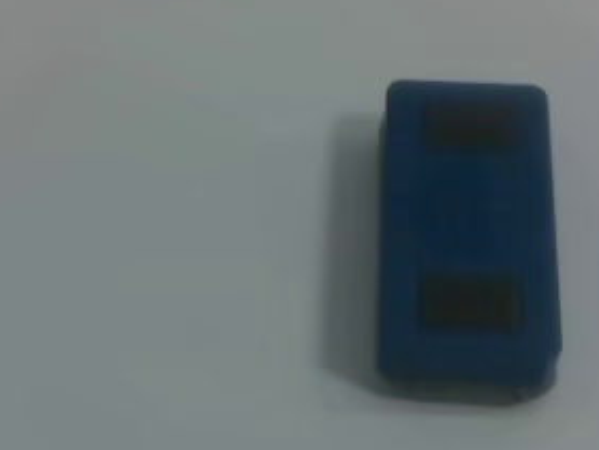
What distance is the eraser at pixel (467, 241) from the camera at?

~42.2cm.

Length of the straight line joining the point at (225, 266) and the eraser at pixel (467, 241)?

~8.3cm.

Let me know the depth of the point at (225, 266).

~44.4cm.

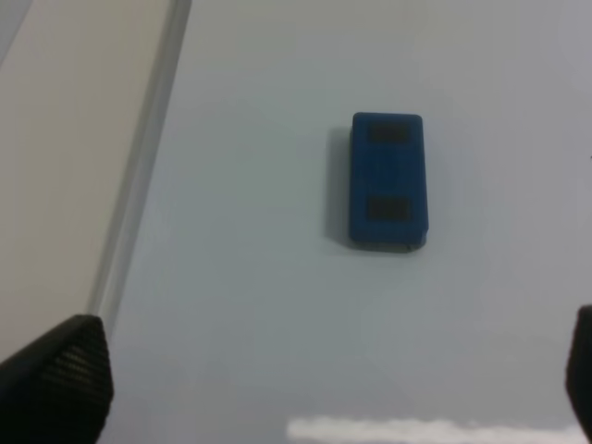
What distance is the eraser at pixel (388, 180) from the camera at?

~41.9cm.

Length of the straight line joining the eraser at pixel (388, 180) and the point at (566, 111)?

~17.7cm.

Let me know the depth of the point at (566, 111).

~47.4cm.

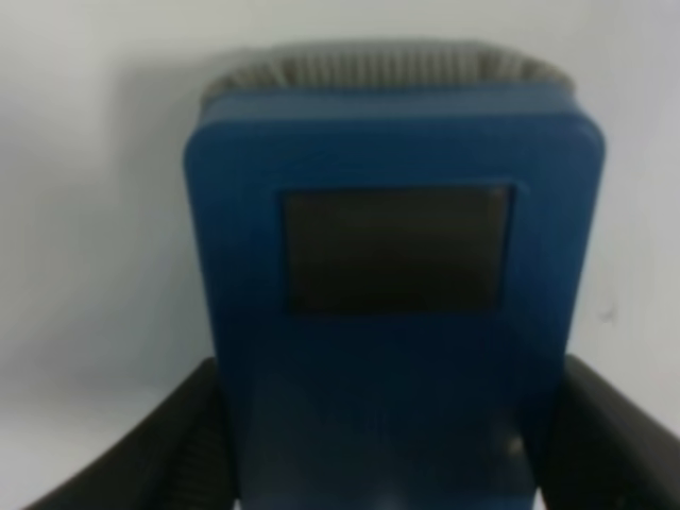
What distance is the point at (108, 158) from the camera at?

~11.3cm.

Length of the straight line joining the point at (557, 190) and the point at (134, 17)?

~6.9cm.

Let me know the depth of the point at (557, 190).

~8.6cm.

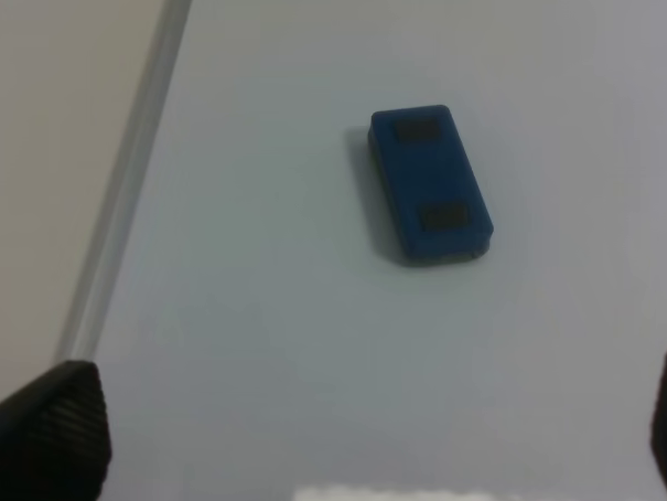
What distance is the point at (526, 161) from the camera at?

~46.9cm.

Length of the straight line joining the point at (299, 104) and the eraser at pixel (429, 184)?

~12.1cm.

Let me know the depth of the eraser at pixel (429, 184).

~43.1cm.

